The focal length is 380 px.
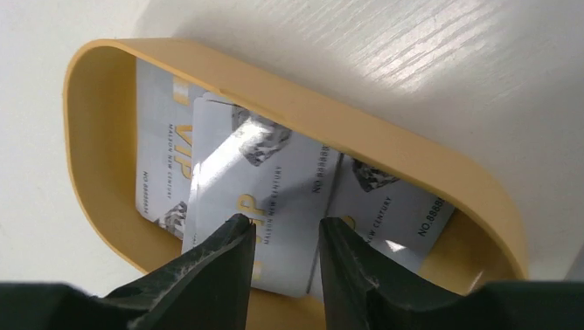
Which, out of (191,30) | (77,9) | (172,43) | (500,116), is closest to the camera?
(500,116)

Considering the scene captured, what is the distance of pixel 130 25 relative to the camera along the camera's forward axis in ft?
0.615

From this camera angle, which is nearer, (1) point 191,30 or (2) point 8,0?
(1) point 191,30

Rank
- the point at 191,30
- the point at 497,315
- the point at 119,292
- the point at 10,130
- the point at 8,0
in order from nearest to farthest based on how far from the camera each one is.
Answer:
the point at 497,315 → the point at 119,292 → the point at 191,30 → the point at 8,0 → the point at 10,130

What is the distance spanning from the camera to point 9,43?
24.5cm

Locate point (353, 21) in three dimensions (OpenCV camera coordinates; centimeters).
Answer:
(2.2, -5.0, 13.4)

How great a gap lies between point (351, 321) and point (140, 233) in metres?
0.131

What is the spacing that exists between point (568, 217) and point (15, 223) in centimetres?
40.0

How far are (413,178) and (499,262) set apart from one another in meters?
0.056

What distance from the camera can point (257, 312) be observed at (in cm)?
16.2

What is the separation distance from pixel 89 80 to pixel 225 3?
0.218ft

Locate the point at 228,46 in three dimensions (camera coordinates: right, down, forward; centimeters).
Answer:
(-2.7, -5.0, 16.3)

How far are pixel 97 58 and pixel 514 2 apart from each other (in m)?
0.149

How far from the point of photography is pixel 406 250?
0.135 metres

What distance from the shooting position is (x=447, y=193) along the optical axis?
0.093 m

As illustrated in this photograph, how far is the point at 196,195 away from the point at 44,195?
197 mm

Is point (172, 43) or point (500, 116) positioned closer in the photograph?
point (500, 116)

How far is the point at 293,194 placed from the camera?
143 millimetres

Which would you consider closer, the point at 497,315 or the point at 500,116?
the point at 497,315

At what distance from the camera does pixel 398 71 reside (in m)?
0.131

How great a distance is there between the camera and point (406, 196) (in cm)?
12.8

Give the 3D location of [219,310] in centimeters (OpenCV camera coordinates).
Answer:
(-1.8, 3.5, 9.0)

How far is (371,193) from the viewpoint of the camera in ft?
0.435
